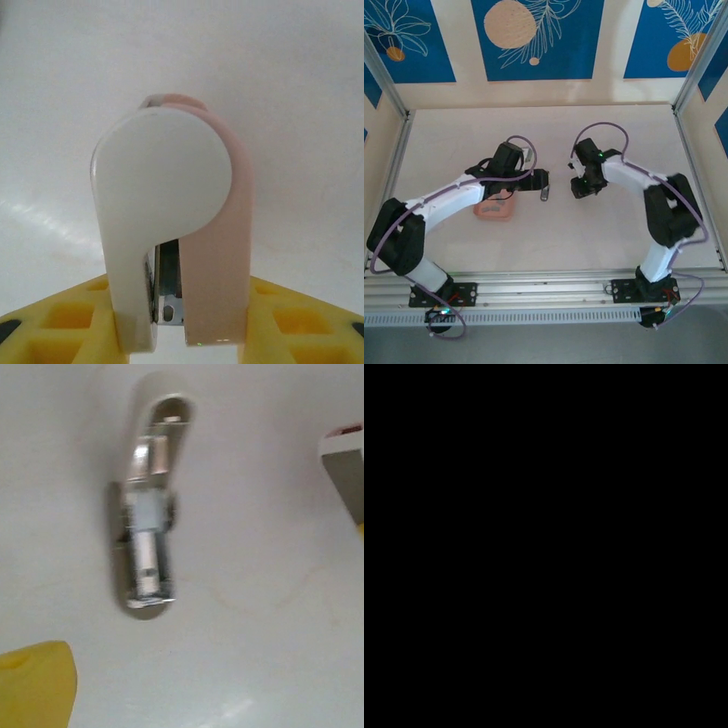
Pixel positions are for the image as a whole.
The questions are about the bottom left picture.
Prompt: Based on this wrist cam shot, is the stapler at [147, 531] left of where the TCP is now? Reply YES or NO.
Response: YES

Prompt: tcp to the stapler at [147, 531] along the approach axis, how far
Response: 9.9 centimeters

